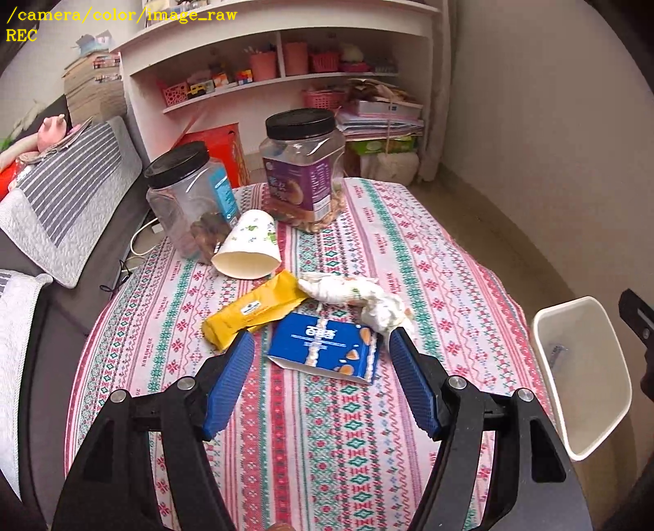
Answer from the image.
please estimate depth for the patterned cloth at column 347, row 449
Approx. 179 mm.
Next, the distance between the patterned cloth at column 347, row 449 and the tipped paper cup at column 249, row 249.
Approx. 236 mm.
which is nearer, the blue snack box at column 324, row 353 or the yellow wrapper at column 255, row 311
The blue snack box.
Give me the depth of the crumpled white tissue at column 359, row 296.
Approx. 265 mm.
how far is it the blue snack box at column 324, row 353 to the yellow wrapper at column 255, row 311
Approx. 96 mm.
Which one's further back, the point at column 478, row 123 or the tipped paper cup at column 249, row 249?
The point at column 478, row 123.
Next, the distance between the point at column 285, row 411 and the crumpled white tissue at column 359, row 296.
Approx. 141 mm.
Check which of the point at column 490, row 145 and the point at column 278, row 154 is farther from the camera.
The point at column 490, row 145.
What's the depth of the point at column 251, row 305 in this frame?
Approx. 280 mm.
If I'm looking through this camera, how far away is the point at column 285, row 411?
Approx. 207 mm.
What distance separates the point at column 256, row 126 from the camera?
Approx. 1002 mm.
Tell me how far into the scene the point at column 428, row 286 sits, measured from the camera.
Approx. 288 mm.
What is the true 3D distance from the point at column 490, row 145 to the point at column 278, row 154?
Approx. 759 mm.
